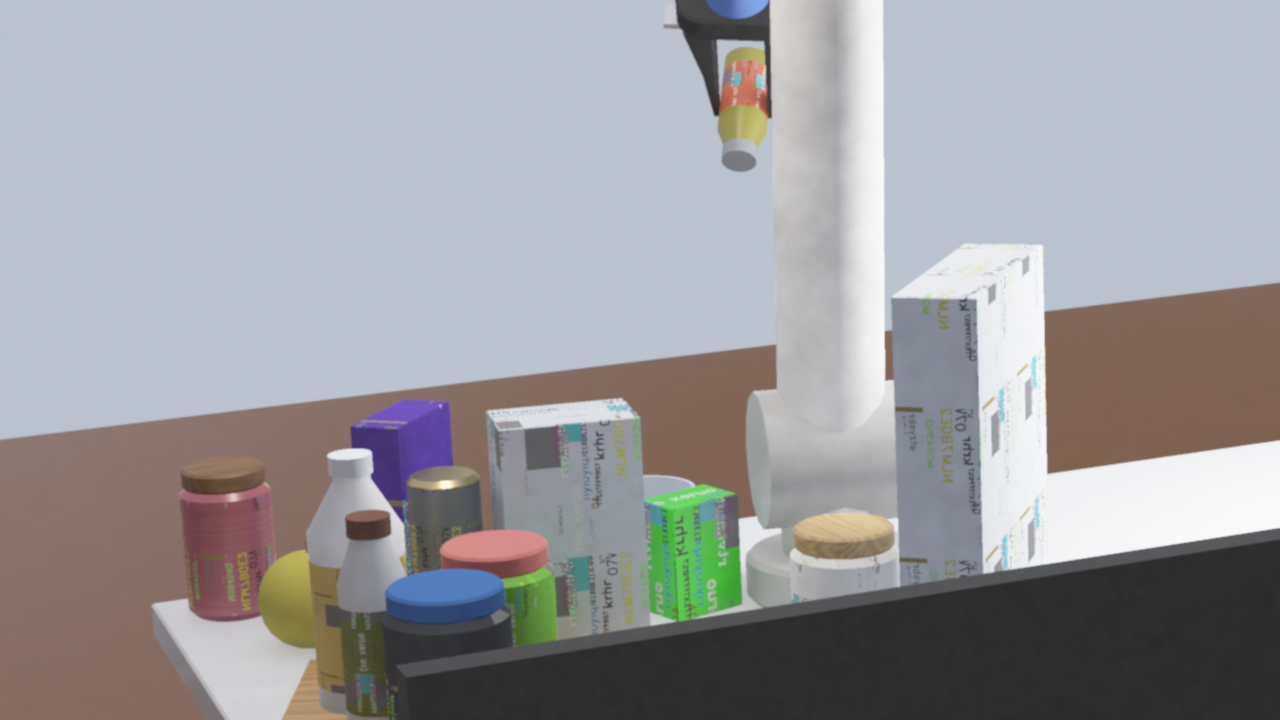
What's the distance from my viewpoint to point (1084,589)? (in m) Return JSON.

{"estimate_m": 1.39}

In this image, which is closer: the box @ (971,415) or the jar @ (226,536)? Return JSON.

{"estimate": "box"}

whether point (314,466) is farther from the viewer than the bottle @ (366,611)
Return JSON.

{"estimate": true}

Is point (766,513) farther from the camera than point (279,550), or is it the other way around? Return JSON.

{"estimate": "point (279,550)"}

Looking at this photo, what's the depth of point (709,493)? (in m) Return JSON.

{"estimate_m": 2.04}

